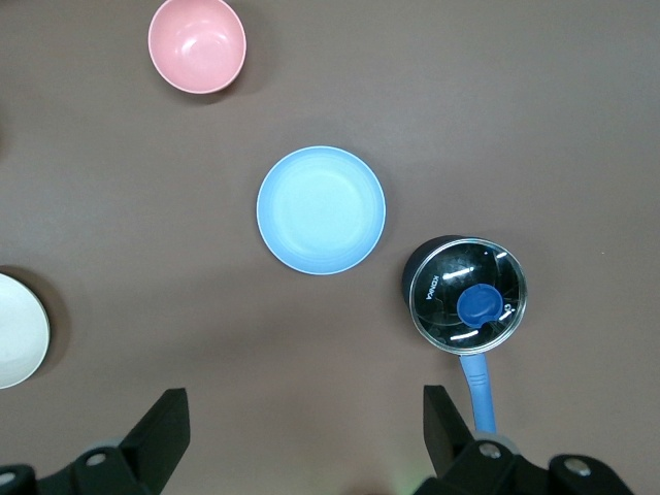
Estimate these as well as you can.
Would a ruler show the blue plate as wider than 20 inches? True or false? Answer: False
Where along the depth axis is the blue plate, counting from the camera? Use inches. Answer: About 25.2 inches
